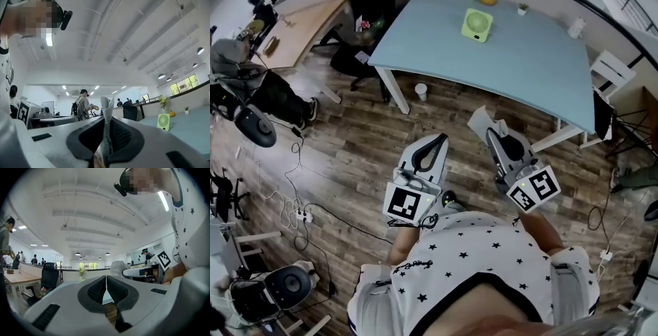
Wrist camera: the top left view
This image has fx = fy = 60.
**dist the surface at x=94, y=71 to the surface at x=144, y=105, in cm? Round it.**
249 centimetres

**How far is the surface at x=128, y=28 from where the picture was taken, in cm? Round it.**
182 centimetres

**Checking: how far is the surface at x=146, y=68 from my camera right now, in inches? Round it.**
169 inches

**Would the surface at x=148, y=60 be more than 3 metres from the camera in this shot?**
yes

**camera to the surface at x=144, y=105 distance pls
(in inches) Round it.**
41 inches

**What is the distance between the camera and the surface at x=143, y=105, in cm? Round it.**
105 centimetres

